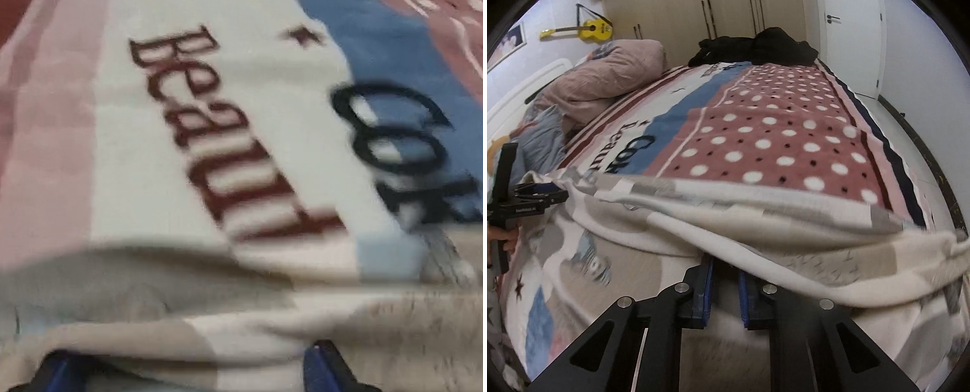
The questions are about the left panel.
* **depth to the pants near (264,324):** 114 mm.
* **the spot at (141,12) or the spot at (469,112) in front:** The spot at (469,112).
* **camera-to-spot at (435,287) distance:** 129 mm.
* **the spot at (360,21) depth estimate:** 259 mm.
